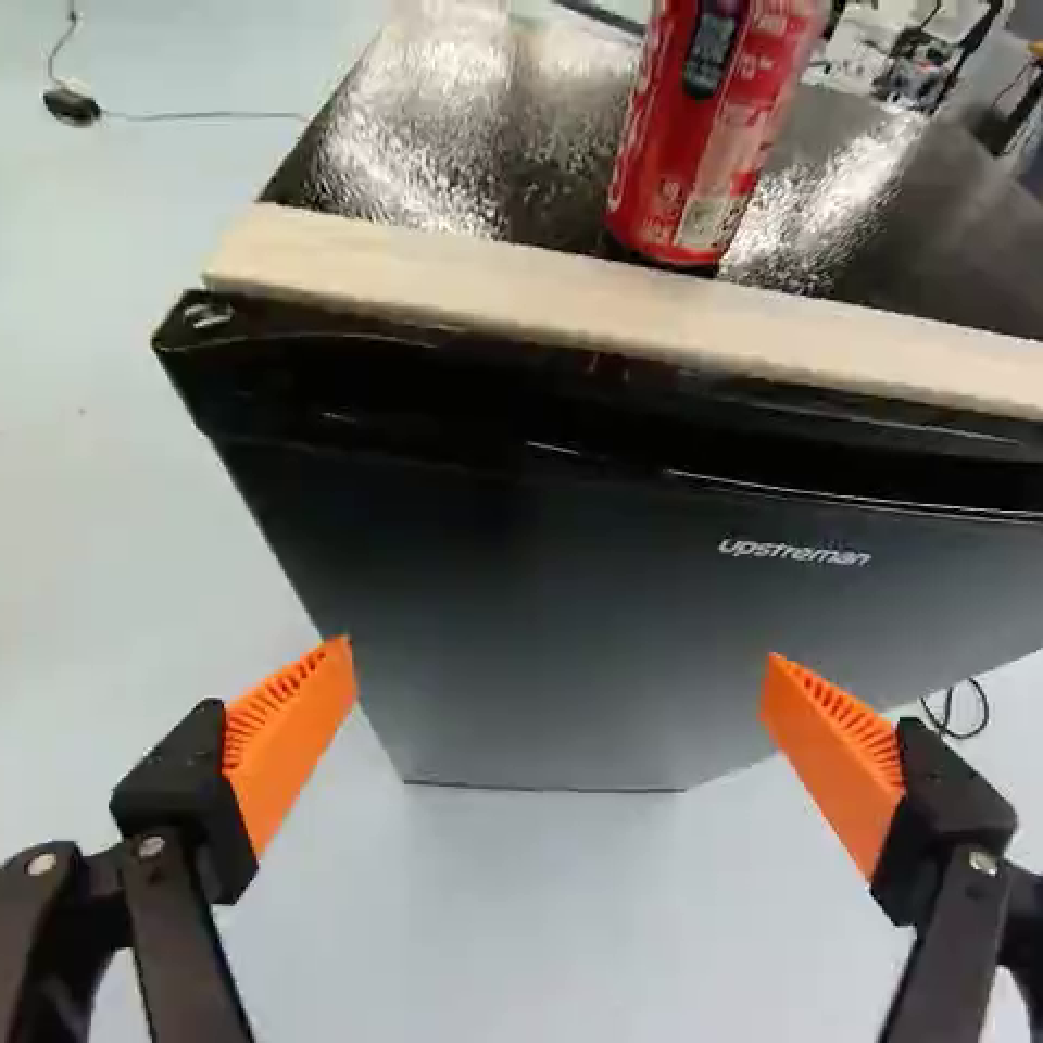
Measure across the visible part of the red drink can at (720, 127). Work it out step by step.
True span ≈ 5.4 cm
Edge pixels: (630, 104), (771, 140)
Apparent span = √((771 − 630)² + (140 − 104)²) = 146 px
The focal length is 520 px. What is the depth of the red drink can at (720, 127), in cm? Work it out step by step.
Depth = focal length × true span / apparent span = 520 × 5.4 / 146 = 19.2 cm
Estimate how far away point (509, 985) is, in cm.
71.9
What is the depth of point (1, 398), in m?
1.02
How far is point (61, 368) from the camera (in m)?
1.08
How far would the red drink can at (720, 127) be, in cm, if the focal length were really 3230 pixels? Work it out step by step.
Depth = focal length × true span / apparent span = 3230 × 5.4 / 146 = 119.5 cm
